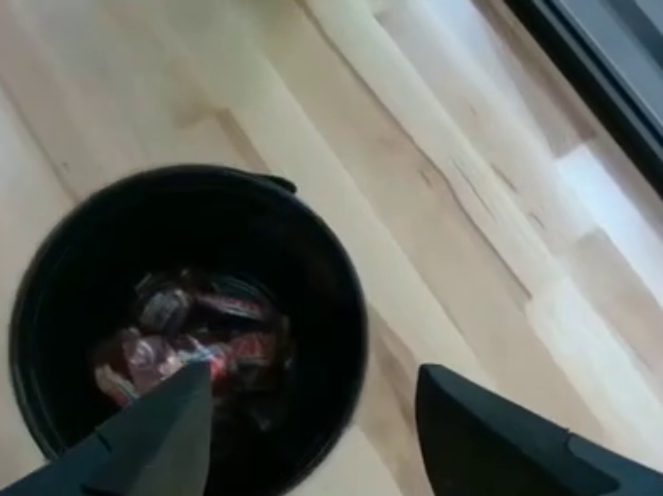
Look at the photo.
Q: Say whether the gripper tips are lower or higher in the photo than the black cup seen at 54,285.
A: Lower
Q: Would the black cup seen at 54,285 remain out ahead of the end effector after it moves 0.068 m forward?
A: Yes
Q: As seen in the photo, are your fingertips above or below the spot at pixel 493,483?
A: Above
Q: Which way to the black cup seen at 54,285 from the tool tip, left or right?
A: Left
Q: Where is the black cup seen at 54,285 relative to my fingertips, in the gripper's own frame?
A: Left 0.108 m, down 0.023 m, forward 0.130 m
